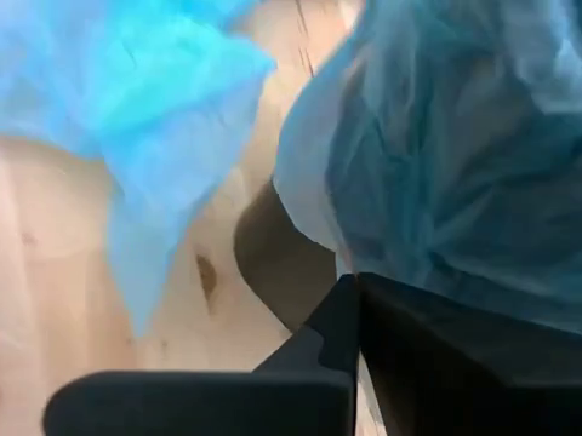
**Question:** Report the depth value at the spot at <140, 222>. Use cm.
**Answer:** about 18.2cm

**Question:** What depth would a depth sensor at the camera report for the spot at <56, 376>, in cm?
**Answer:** about 20.9cm

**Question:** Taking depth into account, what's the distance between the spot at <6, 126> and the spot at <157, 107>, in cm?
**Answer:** about 8.7cm

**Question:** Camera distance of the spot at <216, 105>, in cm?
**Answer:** about 18.8cm

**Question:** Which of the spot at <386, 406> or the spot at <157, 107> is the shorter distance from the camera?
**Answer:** the spot at <386, 406>

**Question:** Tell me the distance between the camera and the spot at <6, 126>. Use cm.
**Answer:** about 21.0cm

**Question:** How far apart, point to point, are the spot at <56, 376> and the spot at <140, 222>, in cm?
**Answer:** about 9.9cm

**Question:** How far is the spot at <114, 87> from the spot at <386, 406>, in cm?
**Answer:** about 17.8cm

